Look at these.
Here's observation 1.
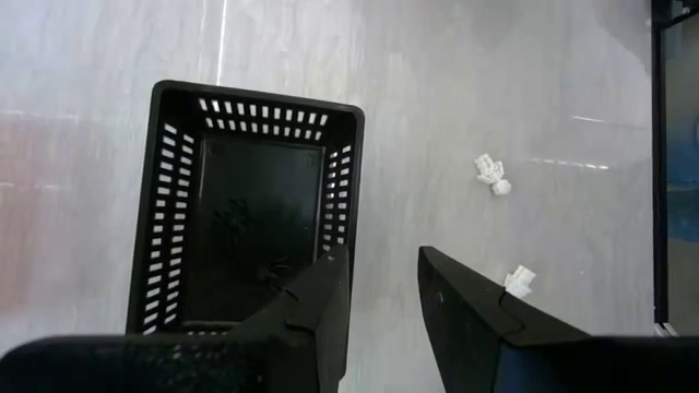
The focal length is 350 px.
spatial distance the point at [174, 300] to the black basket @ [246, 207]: 3 inches
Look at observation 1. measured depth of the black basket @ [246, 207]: 9 inches
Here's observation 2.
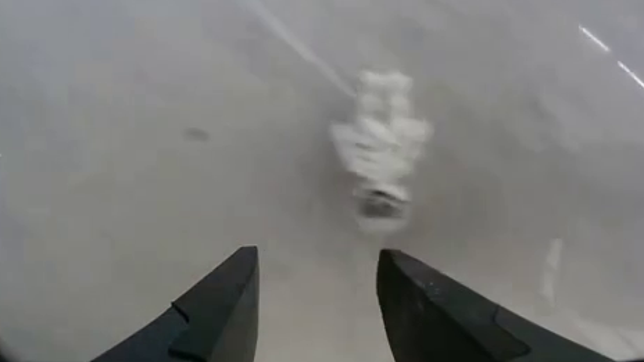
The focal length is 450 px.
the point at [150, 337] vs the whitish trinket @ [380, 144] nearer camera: The point at [150, 337]
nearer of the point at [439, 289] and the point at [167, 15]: The point at [439, 289]
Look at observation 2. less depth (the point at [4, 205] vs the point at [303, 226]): The point at [303, 226]
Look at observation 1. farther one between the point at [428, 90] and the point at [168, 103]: The point at [428, 90]
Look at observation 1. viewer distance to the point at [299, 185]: 10 inches
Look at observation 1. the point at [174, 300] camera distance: 8 inches
